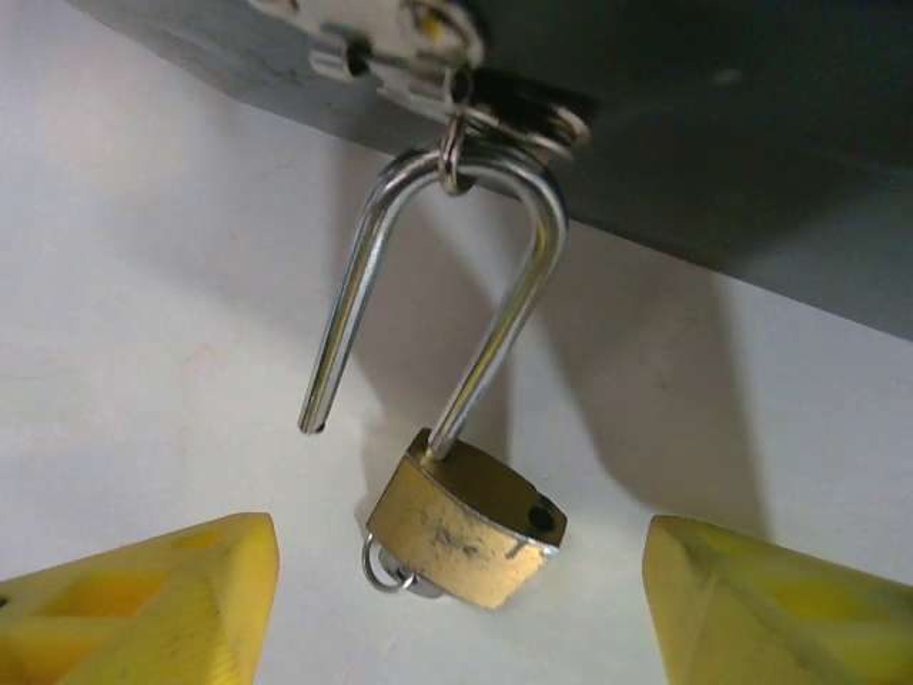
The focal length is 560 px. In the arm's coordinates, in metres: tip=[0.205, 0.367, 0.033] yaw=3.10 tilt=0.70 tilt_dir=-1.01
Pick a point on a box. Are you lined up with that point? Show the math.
Box: at (742, 129)
Where the gripper would land if lowered straight down: (461, 543)
Gap right in the image: about 0.044 m
Gap up in the image: about 0.046 m
Image right, in the arm's axes = (cos(yaw), sin(yaw)) = (cos(3.10), sin(3.10)) = (-0.999, 0.042)
Image up, in the arm's axes = (-sin(yaw), cos(yaw)) = (-0.042, -0.999)
Move = gap right * image right + gap up * image up = 0.044 * (-0.999, 0.042) + 0.046 * (-0.042, -0.999) = (-0.046, -0.044) m
New position = tip + move = (0.205, 0.367) + (-0.046, -0.044) = (0.159, 0.323) m
Distance to move = sqrt((-0.046)^2 + (-0.044)^2) = 0.064 m
Lined up (within 0.02 m)? 0.064 >= 0.02, so no
